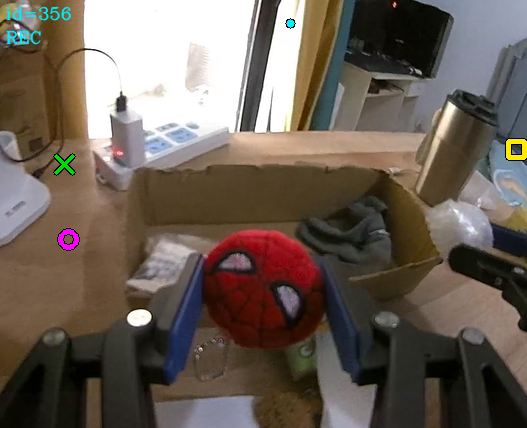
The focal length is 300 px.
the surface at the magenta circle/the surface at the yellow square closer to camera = The surface at the magenta circle
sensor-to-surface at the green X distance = 12.8 in
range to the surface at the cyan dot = 33.3 in
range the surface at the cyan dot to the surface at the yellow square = 69.9 in
